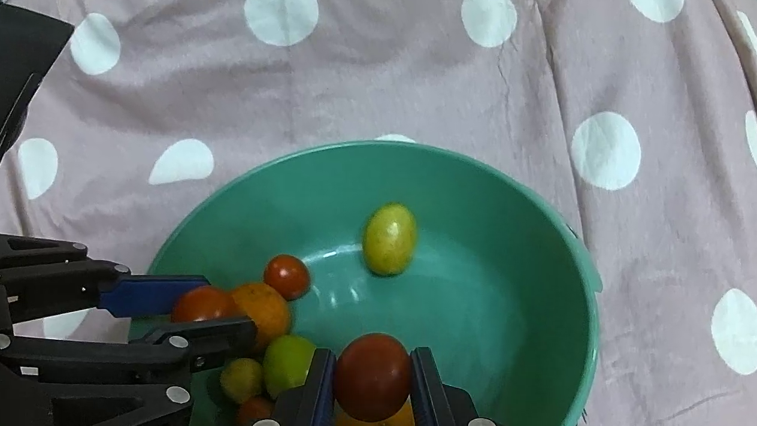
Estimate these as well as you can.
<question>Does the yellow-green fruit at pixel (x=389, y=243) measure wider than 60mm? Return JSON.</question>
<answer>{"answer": false}</answer>
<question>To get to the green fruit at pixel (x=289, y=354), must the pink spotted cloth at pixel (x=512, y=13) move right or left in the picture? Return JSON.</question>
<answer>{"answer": "left"}</answer>
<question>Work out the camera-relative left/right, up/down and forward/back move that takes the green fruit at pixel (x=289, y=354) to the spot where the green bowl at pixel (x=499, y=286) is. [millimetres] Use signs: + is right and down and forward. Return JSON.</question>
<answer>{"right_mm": 117, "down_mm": -32, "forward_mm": 32}</answer>
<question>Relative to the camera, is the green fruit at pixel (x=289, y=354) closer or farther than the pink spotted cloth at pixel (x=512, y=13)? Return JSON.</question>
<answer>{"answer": "closer"}</answer>
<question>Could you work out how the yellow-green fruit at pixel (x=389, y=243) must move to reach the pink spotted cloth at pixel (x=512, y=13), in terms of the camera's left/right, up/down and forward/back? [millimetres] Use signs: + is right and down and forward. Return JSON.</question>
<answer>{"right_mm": 127, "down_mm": -233, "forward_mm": 62}</answer>
